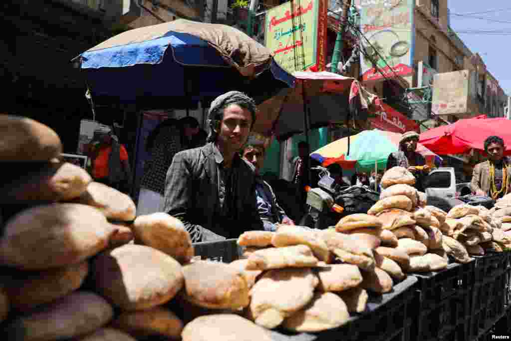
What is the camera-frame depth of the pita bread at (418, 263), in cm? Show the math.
Opposite edges: (407, 266), (429, 267)
Real span across the line of sight: about 10.2 cm
Apparent span = sqrt((429 - 407)^2 + (267 - 266)^2) = 22 px
Focal length: about 390 px
Depth = focal length * real span / apparent span = 390 * 10.2 / 22 = 180.8 cm
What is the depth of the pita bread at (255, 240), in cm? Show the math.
Opposite edges: (238, 237), (272, 240)
Real span across the line of sight: about 12.5 cm
Apparent span = sqrt((272 - 238)^2 + (240 - 237)^2) = 34 px
Depth = focal length * real span / apparent span = 390 * 12.5 / 34 = 143.4 cm
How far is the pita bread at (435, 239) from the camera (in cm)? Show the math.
Opposite edges: (434, 226), (434, 249)
Real span across the line of sight: about 12.7 cm
Apparent span = 249 - 226 = 23 px
Depth = focal length * real span / apparent span = 390 * 12.7 / 23 = 215.3 cm
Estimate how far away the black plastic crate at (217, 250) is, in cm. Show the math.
Opposite edges: (194, 254), (242, 248)
Real span across the line of sight: about 26.2 cm
Apparent span = sqrt((242 - 194)^2 + (254 - 248)^2) = 48 px
Depth = focal length * real span / apparent span = 390 * 26.2 / 48 = 212.9 cm
